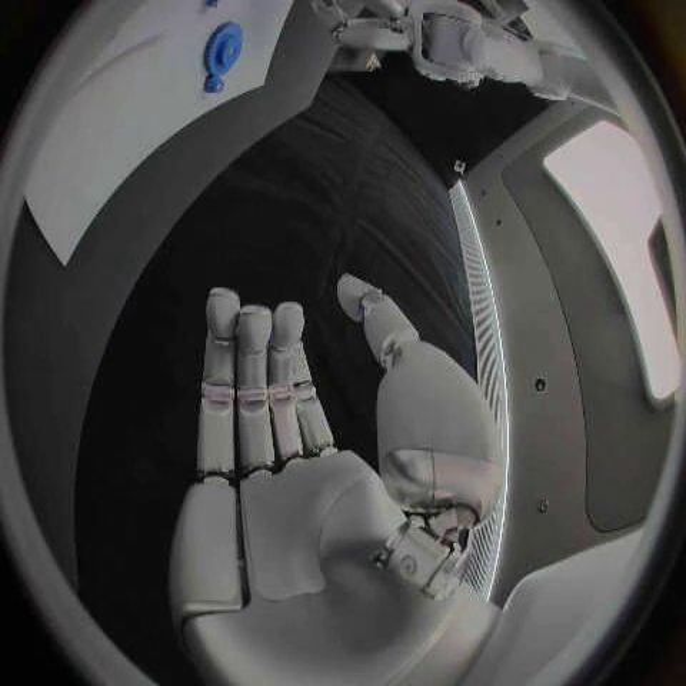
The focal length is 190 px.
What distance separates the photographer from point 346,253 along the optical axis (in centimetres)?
94.5

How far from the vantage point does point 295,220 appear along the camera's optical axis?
2.611ft

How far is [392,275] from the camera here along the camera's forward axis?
3.768ft

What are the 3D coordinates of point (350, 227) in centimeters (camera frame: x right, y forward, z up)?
(7.5, 100.5, 51.5)

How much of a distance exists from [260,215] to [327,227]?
1.123ft

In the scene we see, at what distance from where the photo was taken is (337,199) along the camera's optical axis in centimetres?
99.2

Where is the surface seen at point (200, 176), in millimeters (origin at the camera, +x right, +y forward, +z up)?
(-240, 238, 234)

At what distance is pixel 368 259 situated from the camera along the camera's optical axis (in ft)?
3.397

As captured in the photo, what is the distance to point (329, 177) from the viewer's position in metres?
0.989

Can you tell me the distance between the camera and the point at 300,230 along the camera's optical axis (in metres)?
0.804

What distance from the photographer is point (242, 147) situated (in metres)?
0.313

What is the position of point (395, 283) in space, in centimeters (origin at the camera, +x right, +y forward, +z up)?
(35.9, 114.6, 29.4)

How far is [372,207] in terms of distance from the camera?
1.177 meters
